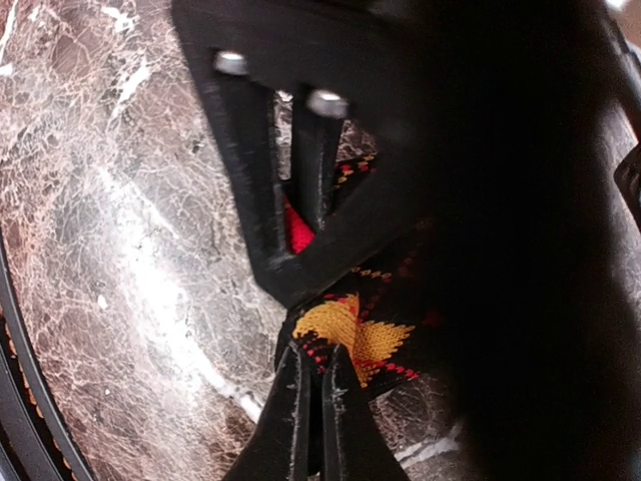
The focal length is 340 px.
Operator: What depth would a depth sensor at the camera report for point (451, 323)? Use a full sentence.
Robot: From where the picture was taken, point (451, 323) is about 4.4 inches away.
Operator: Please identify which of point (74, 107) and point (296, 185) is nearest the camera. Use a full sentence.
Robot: When point (74, 107) and point (296, 185) are compared by distance to the camera, the closer is point (296, 185).
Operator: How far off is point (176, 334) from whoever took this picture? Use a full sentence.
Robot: Judging by eye, point (176, 334) is 4.3 inches from the camera.
